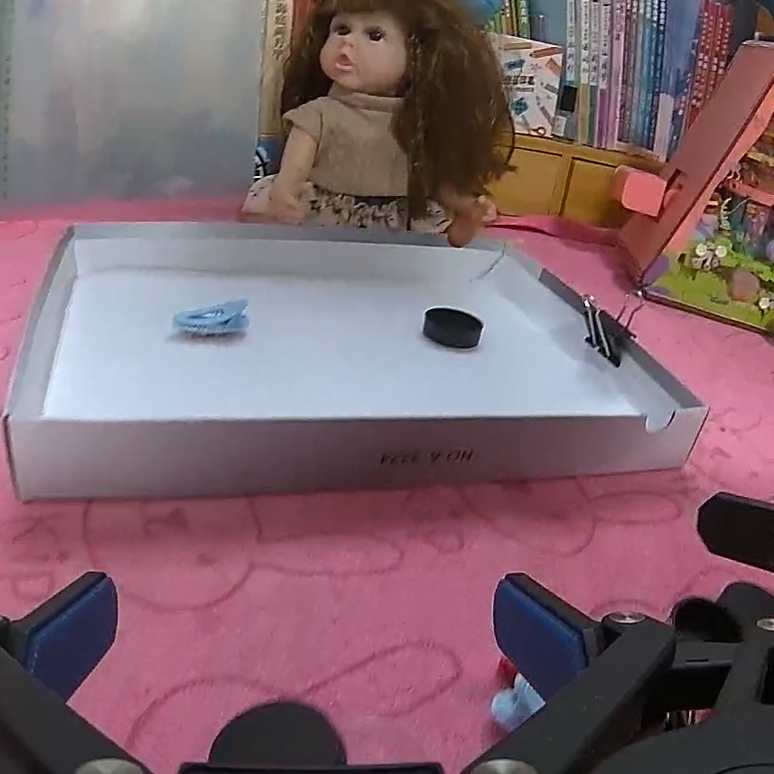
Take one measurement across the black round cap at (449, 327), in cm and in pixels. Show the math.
Physical span: about 3.3 cm
Opposite edges: (424, 322), (480, 334)
Apparent span = sqrt((480 - 424)^2 + (334 - 322)^2) = 57 px
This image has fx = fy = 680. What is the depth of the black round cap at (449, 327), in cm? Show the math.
Depth = focal length * physical span / apparent span = 680 * 3.3 / 57 = 39.4 cm
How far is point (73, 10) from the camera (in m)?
0.451
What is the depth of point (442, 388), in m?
0.331
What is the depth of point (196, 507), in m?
0.238
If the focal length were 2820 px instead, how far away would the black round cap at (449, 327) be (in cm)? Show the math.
Depth = focal length * physical span / apparent span = 2820 * 3.3 / 57 = 163.3 cm
